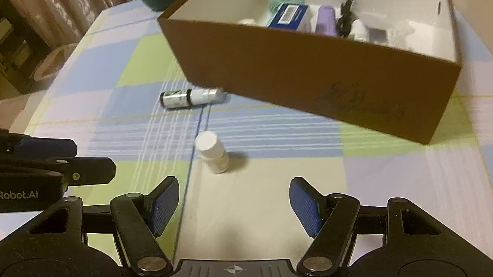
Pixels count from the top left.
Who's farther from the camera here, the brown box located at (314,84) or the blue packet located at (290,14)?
blue packet
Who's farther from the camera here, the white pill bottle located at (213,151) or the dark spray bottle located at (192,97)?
dark spray bottle
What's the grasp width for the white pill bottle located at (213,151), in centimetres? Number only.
2.6
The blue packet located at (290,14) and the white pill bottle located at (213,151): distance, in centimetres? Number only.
20.9
